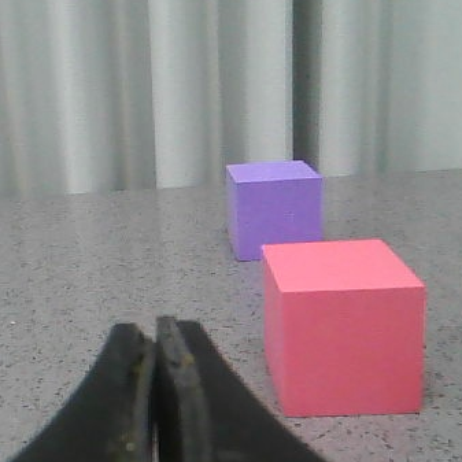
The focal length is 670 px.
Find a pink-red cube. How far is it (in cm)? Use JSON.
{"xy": [346, 305], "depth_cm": 28.3}
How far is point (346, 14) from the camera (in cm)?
67.4
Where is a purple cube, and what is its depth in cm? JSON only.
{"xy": [276, 196], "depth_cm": 48.0}
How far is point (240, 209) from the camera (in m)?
0.481
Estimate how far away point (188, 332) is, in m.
0.114
